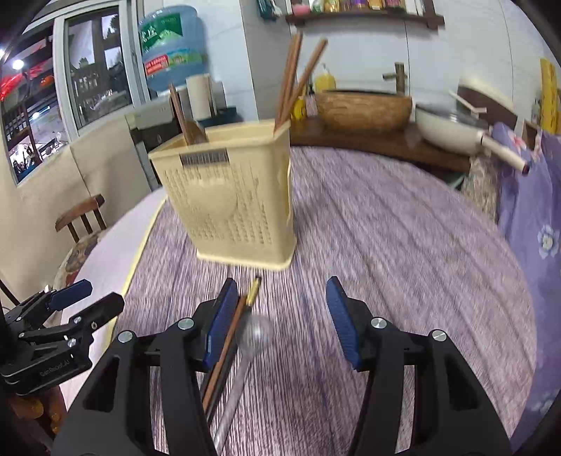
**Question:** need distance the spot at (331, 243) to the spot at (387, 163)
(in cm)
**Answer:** 30.6 cm.

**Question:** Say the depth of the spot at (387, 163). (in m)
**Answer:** 0.448 m.

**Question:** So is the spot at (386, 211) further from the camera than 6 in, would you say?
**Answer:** Yes.

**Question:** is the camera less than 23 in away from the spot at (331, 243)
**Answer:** Yes.

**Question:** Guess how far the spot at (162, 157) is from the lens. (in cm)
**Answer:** 18.3 cm.

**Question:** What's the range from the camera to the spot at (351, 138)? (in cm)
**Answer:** 62.7 cm.

